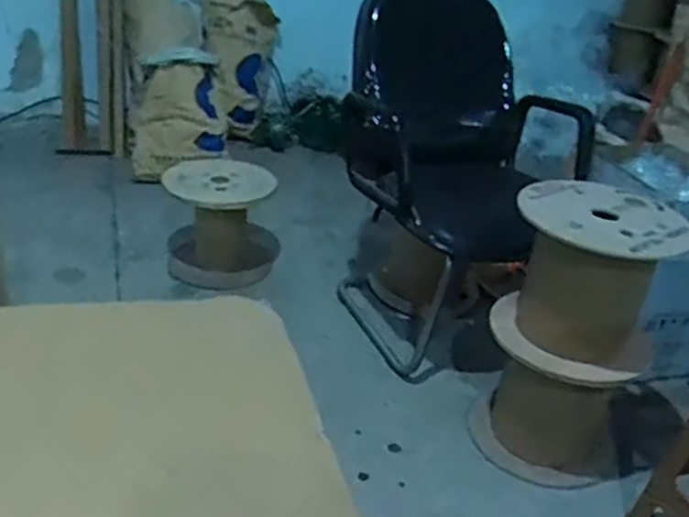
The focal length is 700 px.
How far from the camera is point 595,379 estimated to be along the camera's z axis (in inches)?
59.23

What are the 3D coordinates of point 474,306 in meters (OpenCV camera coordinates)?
(0.440, 0.164, 2.393)

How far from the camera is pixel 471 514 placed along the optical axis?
5.194 ft

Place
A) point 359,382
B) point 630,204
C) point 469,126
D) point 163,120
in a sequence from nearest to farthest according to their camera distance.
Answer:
point 630,204, point 359,382, point 469,126, point 163,120

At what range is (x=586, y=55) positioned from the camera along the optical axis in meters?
2.542

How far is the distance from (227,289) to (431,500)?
1096mm

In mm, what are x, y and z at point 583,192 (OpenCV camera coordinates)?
(516, -142, 1525)

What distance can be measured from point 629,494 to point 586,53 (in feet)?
5.086

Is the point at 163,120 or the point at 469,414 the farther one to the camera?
the point at 163,120

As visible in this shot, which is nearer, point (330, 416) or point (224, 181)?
point (330, 416)

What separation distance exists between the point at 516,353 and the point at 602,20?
1335mm

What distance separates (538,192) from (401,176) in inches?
14.73

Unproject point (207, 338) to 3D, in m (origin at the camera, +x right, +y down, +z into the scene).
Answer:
(-0.136, 0.080, 0.699)

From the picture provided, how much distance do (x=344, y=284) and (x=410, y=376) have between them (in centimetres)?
46.2

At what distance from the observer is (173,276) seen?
91.23 inches

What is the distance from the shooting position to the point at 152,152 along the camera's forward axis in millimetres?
2789

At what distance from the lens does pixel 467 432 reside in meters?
1.767

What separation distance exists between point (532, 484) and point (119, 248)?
1.402 metres

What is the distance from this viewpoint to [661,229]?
140.3cm

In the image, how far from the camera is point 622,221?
1417 mm

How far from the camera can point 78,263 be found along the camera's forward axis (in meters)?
2.278

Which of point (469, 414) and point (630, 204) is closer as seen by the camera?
point (630, 204)

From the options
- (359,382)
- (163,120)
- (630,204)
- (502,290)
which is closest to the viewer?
(630,204)
